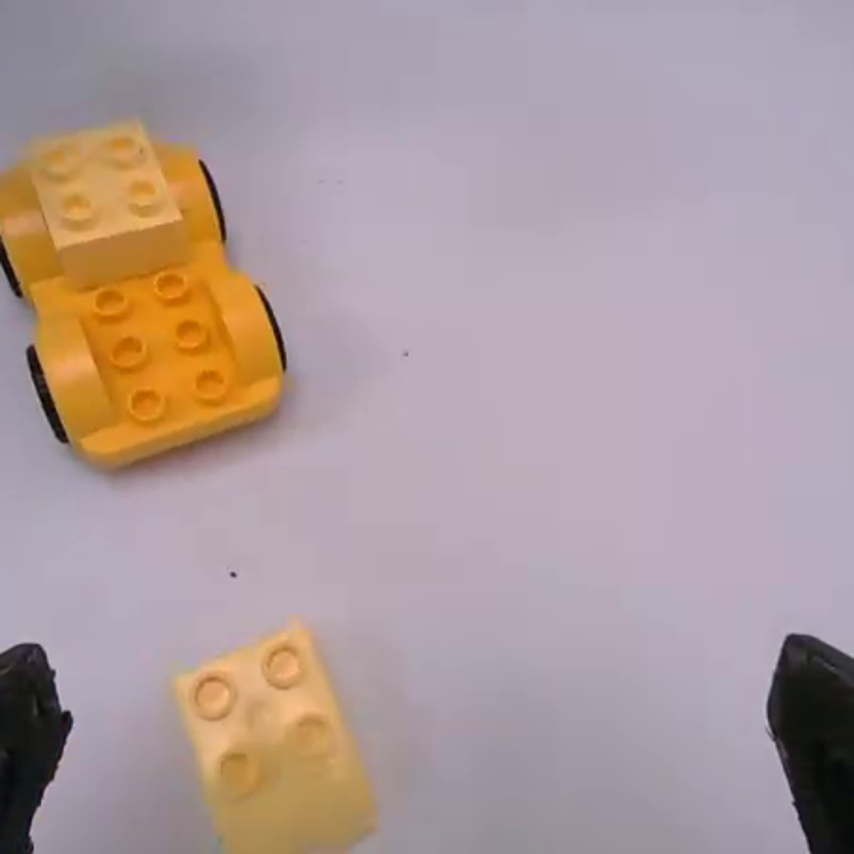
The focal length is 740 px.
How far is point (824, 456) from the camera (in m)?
0.24
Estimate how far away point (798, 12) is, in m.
0.36
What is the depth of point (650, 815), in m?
0.18
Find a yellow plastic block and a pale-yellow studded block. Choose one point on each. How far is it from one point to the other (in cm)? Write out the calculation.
Yellow plastic block: pixel (278, 751), depth ≈ 15.3 cm
Pale-yellow studded block: pixel (115, 221), depth ≈ 18.2 cm
Difference across the image ≈ 12.7 cm
Depth difference = 18.2 − 15.3 = 2.9 cm
Total distance = √(difference across the image² + depth difference²) = √(12.7² + 2.9²) = 13.0 cm
